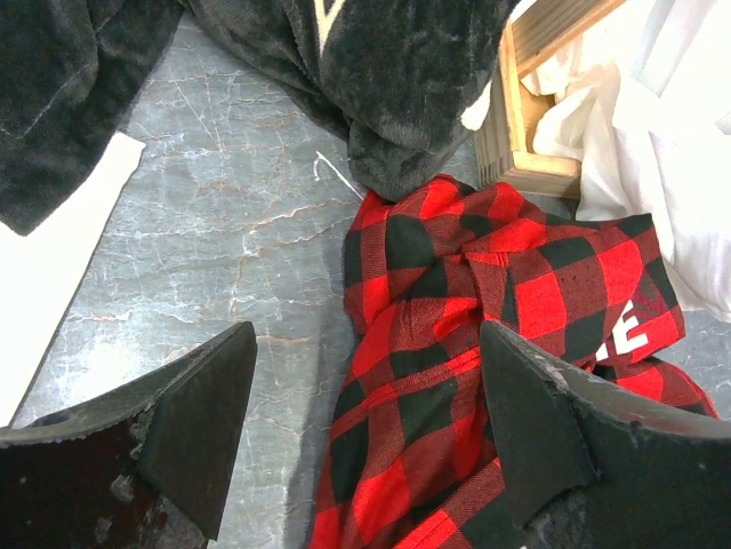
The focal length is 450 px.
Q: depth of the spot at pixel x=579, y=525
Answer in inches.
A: 3 inches
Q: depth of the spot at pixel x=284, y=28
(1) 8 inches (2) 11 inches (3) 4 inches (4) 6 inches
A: (2)
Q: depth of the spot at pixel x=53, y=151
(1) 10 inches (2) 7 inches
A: (1)
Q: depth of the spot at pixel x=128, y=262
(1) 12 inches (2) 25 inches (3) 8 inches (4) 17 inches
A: (1)
